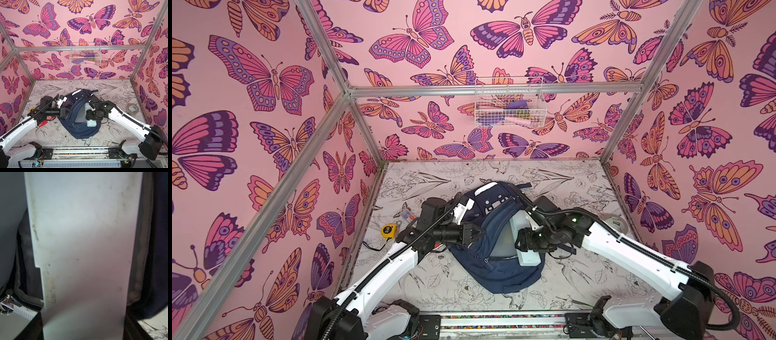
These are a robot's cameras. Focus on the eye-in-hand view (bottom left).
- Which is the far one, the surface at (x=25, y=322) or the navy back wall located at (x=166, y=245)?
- the surface at (x=25, y=322)
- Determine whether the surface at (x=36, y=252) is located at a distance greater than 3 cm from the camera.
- yes
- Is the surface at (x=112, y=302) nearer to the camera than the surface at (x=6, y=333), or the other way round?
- the surface at (x=112, y=302)
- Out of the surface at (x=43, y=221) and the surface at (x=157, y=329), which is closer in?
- the surface at (x=43, y=221)
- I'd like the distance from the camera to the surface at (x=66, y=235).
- 5.4 cm
